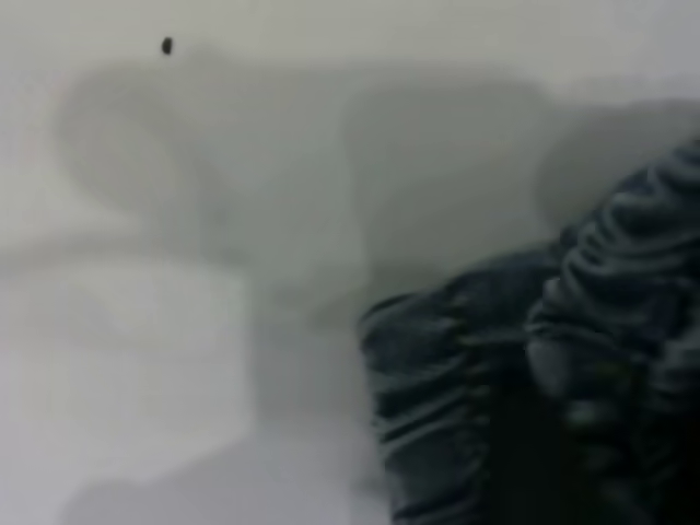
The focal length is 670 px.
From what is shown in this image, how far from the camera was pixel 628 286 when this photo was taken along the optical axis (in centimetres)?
13.3

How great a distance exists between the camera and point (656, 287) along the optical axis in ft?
0.432

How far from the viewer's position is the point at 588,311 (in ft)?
0.437

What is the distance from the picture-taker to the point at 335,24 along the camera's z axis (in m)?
0.136

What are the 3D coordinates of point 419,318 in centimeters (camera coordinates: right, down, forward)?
(1.3, 1.0, 13.9)

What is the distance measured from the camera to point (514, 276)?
14.0cm

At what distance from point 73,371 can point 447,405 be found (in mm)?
72

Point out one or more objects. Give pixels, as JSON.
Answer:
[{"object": "crinkled waistband", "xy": [491, 404]}]

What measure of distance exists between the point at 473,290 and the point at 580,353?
24 mm

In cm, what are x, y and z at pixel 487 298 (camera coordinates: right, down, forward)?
(2.7, 0.6, 13.9)

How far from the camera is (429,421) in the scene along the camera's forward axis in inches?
5.31

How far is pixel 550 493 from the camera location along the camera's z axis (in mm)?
88

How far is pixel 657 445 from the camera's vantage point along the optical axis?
0.119m

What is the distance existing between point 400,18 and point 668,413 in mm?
91

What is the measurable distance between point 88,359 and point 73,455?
0.018 metres
